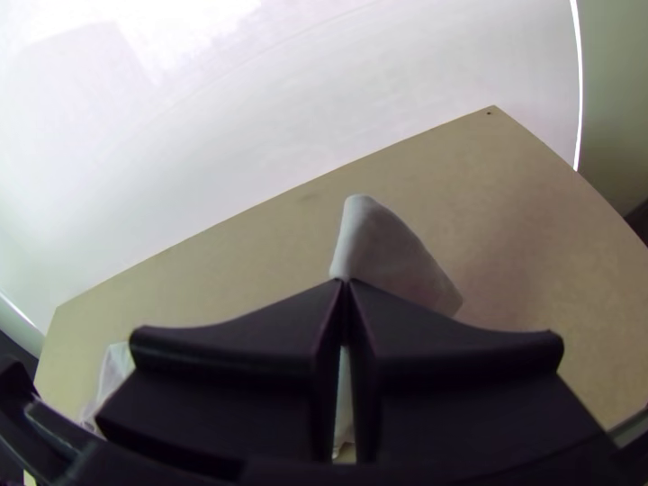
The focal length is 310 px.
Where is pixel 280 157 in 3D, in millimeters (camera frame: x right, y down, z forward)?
(-69, -132, 465)

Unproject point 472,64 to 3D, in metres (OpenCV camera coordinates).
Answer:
(0.229, -0.274, 0.381)

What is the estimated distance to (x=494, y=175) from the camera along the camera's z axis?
30.5 centimetres

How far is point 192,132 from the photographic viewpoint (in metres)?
0.421

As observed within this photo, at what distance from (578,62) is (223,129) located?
0.671m

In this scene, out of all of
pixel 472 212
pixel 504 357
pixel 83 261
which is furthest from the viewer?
pixel 83 261

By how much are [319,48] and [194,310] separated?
39.3cm

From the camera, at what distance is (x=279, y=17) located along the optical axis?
1.059 ft

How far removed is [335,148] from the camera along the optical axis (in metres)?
0.464

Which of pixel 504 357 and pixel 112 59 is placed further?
pixel 112 59

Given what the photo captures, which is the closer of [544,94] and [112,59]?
[112,59]

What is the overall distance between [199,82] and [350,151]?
25.6 centimetres

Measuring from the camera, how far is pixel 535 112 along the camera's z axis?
0.443 meters

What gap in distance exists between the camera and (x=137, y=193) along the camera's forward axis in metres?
0.477

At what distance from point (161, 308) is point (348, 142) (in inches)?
15.37

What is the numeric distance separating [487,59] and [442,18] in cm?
10.6

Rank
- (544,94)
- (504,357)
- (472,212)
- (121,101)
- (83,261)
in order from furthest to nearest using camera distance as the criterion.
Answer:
(83,261), (544,94), (121,101), (472,212), (504,357)

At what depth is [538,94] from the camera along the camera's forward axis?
0.416 meters

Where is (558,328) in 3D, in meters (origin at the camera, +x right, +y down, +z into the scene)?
(0.178, 0.073, 0.183)

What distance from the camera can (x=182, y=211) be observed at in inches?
20.20

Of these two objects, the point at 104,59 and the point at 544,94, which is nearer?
the point at 104,59

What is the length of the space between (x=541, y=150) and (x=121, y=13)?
1.944 ft

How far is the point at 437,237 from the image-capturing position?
0.968 feet
